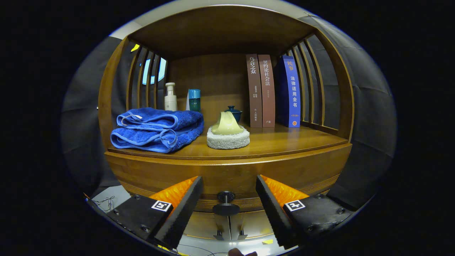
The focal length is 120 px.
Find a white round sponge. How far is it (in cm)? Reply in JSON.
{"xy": [229, 141], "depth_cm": 17.6}
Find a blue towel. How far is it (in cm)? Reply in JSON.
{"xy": [157, 130], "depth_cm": 15.9}
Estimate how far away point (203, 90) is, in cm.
44.5
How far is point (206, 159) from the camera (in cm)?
14.7
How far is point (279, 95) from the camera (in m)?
0.352
